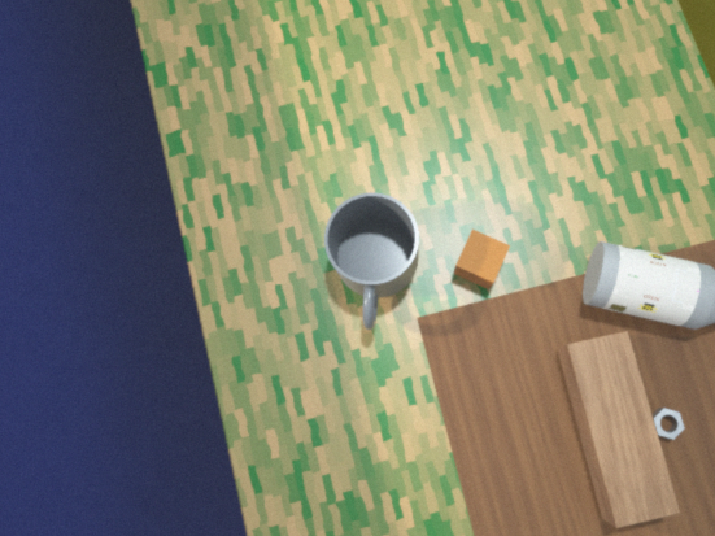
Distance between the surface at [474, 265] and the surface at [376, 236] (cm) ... 10.8 centimetres
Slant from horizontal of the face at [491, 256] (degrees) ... 0 deg
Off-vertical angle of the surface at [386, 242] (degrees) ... 90 deg
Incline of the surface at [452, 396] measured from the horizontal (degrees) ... 0 deg
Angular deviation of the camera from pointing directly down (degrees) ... 13 deg
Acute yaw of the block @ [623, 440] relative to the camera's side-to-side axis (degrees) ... 79 deg
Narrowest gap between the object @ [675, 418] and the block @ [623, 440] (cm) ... 1.1 centimetres
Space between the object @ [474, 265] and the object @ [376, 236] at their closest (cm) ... 3.7 centimetres
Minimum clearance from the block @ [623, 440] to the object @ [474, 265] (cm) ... 8.7 centimetres
